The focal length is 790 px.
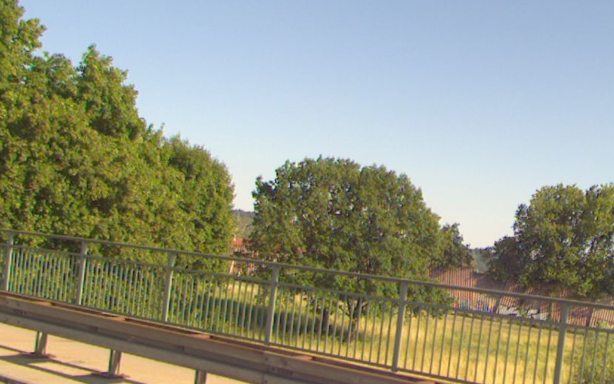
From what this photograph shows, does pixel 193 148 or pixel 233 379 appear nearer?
pixel 233 379

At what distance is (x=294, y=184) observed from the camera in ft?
218

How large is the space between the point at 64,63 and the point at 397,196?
4023cm

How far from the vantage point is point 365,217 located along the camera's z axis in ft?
209

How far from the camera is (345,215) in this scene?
74.7 metres

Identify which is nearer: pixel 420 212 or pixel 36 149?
pixel 36 149

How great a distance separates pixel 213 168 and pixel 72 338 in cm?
5602

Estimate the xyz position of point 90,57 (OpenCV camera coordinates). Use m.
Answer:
(-7.69, -4.56, 31.16)

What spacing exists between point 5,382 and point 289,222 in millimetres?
55989

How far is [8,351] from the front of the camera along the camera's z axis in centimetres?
1003

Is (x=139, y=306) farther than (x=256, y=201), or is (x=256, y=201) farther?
(x=256, y=201)

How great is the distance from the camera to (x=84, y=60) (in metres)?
31.1

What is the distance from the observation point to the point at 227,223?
6214 cm

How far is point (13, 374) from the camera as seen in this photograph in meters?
8.52

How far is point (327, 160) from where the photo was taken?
70330 millimetres

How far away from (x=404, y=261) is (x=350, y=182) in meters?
8.30

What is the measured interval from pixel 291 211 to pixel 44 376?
56.2m

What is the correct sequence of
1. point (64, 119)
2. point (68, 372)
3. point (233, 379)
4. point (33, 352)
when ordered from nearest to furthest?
point (233, 379)
point (68, 372)
point (33, 352)
point (64, 119)

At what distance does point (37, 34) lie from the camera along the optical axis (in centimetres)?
3181

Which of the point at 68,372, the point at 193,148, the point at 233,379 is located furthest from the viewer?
the point at 193,148

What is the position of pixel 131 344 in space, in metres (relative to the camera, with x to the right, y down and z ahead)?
(-1.72, 1.47, 8.14)

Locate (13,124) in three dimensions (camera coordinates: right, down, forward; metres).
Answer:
(-8.28, -1.74, 24.86)

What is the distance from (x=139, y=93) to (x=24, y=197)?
8.73 metres
